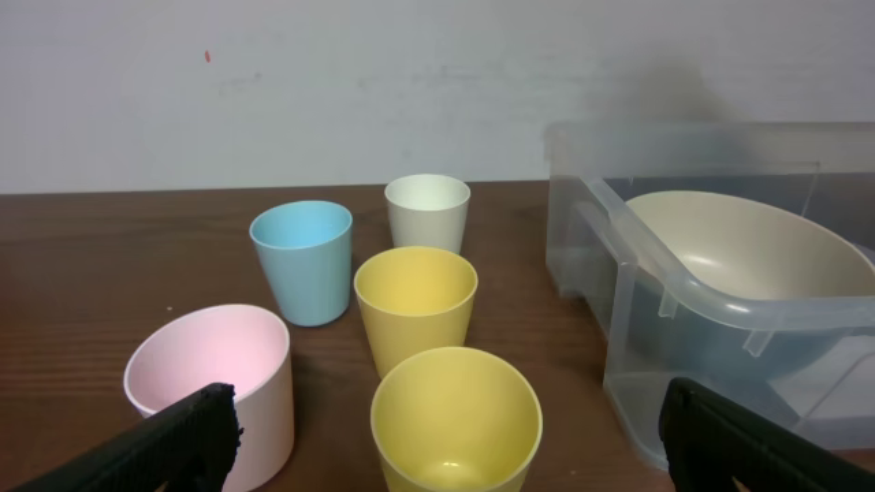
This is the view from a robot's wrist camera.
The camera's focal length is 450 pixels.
1. Is the light blue cup at (302,231) closer to the image's left edge than to its right edge?
yes
2. If the pink cup at (226,343) and the yellow cup at (414,282) swapped places, on which side of the yellow cup at (414,282) would the pink cup at (226,343) then be in the image, left or right?
right
3. If the picture were flipped upside down, would the light blue cup at (302,231) be above the pink cup at (226,343)?
no
4. Suppose the robot wants the pink cup at (226,343) to leave its view as fast as possible. Should it rotate the camera left or right?
right
